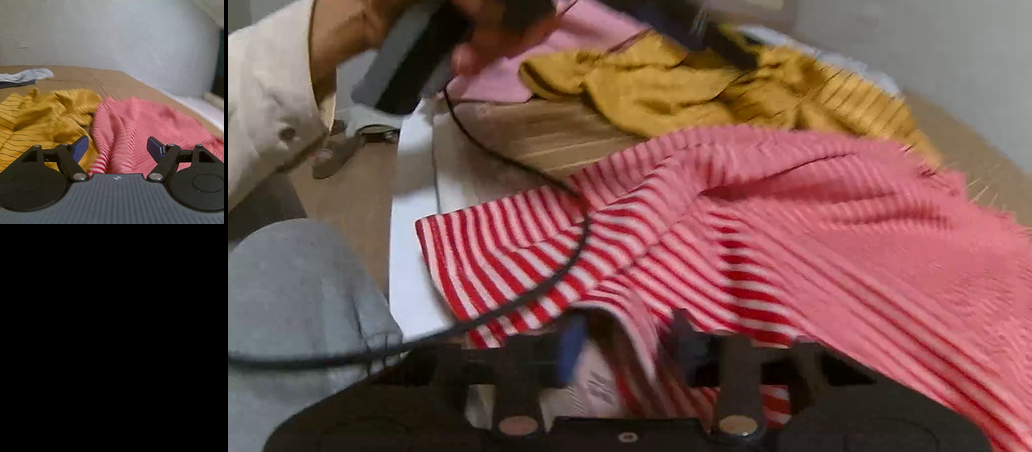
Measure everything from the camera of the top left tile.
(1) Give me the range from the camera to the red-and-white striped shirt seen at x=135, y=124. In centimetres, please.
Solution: Approximately 42.2 cm.
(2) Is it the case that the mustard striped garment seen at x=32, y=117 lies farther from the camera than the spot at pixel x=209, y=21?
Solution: No
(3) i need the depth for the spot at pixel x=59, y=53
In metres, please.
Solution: 1.557 m or so.
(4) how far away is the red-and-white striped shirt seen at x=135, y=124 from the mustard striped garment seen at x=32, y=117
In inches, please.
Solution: Roughly 12.4 in.
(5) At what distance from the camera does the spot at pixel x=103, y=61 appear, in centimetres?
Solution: Depth: 177.0 cm.
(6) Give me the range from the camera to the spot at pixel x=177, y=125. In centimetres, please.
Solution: 45.9 cm or so.
